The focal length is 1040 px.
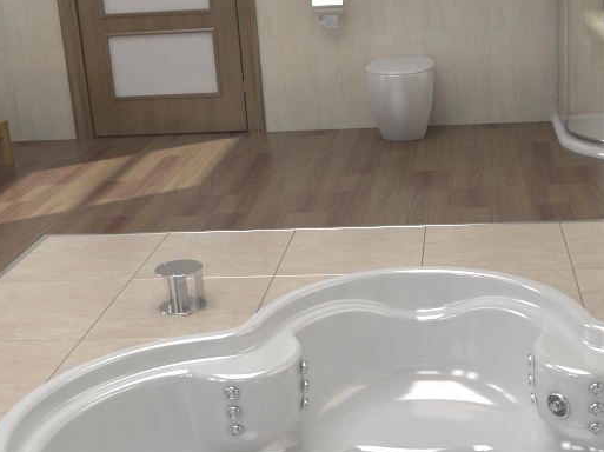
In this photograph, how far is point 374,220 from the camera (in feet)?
13.3

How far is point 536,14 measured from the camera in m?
5.28

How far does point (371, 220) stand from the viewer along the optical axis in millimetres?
4053

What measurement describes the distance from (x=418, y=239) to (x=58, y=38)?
278 cm

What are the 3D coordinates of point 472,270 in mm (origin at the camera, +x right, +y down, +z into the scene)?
(560, 145, 3406)

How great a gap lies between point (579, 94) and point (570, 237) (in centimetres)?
129

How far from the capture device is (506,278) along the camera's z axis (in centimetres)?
332

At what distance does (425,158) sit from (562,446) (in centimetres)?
212

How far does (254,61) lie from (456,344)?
2581mm

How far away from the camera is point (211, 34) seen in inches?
220

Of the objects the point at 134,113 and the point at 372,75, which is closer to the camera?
the point at 372,75

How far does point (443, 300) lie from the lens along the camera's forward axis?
346 cm

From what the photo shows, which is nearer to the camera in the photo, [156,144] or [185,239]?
[185,239]

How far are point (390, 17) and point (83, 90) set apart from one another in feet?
5.66

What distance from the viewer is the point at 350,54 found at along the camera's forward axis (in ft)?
18.0

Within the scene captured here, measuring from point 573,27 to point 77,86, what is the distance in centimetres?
268

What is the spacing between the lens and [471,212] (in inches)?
160

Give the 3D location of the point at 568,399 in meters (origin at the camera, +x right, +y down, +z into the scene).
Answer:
(0.73, 0.48, 2.85)

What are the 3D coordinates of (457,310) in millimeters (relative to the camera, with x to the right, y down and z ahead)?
(510, 276, 3406)

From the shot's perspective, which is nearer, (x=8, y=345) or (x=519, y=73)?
(x=8, y=345)

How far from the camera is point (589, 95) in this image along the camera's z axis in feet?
15.4

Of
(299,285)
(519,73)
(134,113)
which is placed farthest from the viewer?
(134,113)

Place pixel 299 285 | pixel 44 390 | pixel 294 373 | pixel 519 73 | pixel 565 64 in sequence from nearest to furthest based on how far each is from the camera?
pixel 44 390
pixel 294 373
pixel 299 285
pixel 565 64
pixel 519 73
